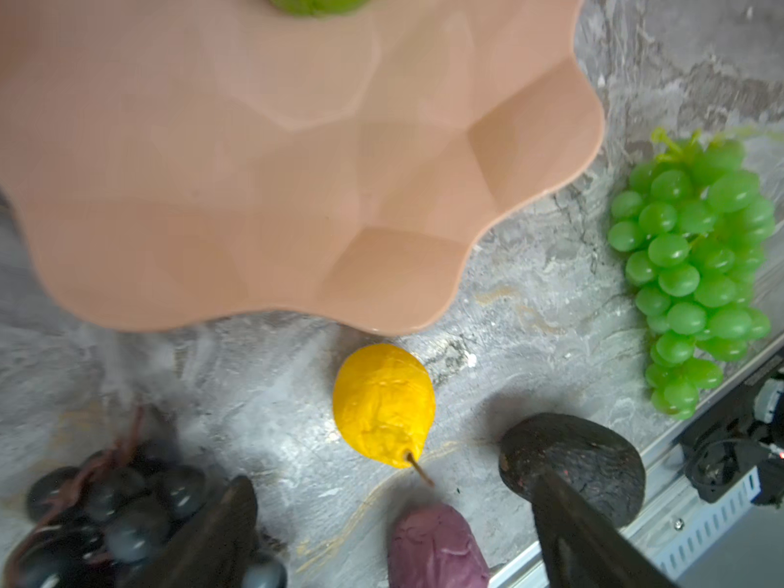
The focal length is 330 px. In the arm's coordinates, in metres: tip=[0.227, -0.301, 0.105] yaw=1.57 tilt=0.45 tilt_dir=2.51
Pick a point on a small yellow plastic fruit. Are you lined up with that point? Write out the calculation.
Small yellow plastic fruit: at (385, 399)
Where the gripper would land: (357, 414)
Error right in the picture ≈ 0.011 m
Error up in the picture ≈ 0.006 m
Picture right, in the arm's axes = (cos(yaw), sin(yaw)) = (cos(1.57), sin(1.57)) = (0.001, 1.000)
Picture up, in the arm's axes = (-sin(yaw), cos(yaw)) = (-1.000, 0.001)
Move = error right × picture right + error up × picture up = 0.011 × (0.001, 1.000) + 0.006 × (-1.000, 0.001) = (-0.006, 0.011) m
New position = tip + move = (0.227, -0.301) + (-0.006, 0.011) = (0.221, -0.290) m
Distance to move = √((-0.006)² + 0.011²) = 0.013 m
Lined up (within 0.02 m)? 0.013 < 0.02, so yes
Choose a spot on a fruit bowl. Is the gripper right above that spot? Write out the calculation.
Fruit bowl: at (232, 158)
Where the gripper would land: (357, 414)
Error right in the picture ≈ -0.049 m
Error up in the picture ≈ 0.104 m
Picture right, in the arm's axes = (cos(yaw), sin(yaw)) = (cos(1.57), sin(1.57)) = (0.001, 1.000)
Picture up, in the arm's axes = (-sin(yaw), cos(yaw)) = (-1.000, 0.001)
Move = error right × picture right + error up × picture up = -0.049 × (0.001, 1.000) + 0.104 × (-1.000, 0.001) = (-0.104, -0.049) m
New position = tip + move = (0.227, -0.301) + (-0.104, -0.049) = (0.123, -0.350) m
Distance to move = √((-0.104)² + (-0.049)²) = 0.115 m
Lined up (within 0.02 m)? 0.115 ≥ 0.02, so no
